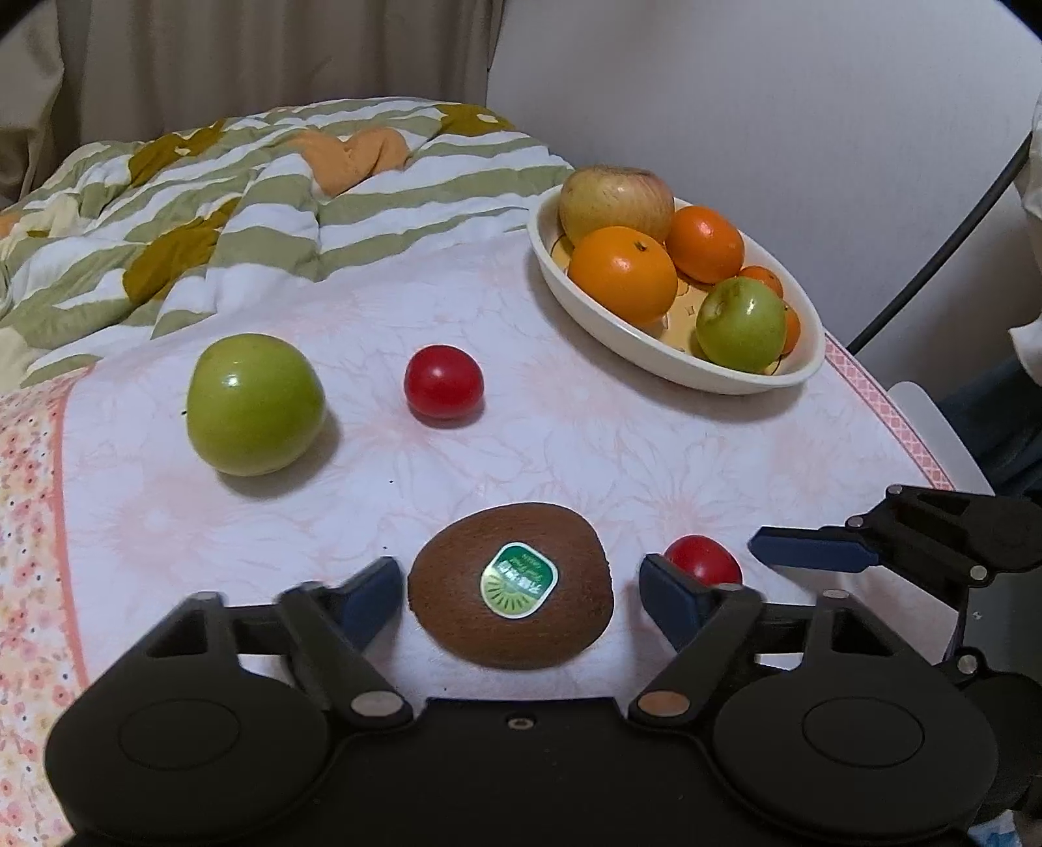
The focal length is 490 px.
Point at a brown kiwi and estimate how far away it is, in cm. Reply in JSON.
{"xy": [512, 587], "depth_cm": 13.0}
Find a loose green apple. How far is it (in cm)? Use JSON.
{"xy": [256, 404], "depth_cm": 14.5}
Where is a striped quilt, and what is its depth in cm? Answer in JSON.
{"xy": [261, 196], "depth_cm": 51.5}
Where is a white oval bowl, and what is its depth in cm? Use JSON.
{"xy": [736, 382], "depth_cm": 21.7}
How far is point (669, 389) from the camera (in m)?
0.249
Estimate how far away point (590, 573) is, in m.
0.139
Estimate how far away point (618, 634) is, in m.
0.170
